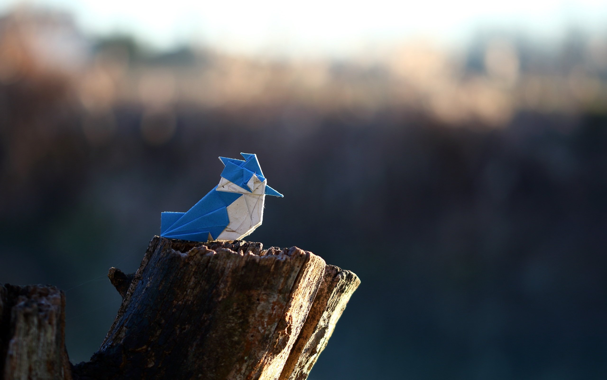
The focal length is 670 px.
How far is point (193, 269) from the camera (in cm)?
31.3
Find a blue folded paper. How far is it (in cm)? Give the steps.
Pixel: (224, 205)
Opposite edges: (165, 237), (264, 177)
Span in the image = √((264 - 165)² + (237 - 177)²) = 116 px
Real span ≈ 6.8 cm
Depth = focal length × real span / span in the image = 670 × 6.8 / 116 = 39.3 cm
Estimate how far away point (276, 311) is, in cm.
31.2
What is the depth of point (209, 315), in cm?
30.6
